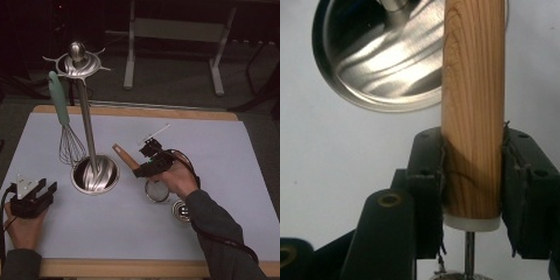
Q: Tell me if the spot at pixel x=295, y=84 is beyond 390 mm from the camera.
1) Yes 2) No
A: 2
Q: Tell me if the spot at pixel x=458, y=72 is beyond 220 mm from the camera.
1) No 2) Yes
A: 1
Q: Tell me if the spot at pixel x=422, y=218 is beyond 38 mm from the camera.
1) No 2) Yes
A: 2
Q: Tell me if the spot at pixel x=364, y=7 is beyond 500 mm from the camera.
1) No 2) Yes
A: 1
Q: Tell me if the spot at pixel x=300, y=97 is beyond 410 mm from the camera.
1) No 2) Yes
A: 1
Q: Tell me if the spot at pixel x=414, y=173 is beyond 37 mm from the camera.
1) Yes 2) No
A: 1
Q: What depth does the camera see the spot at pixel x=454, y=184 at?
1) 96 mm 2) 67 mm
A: 1
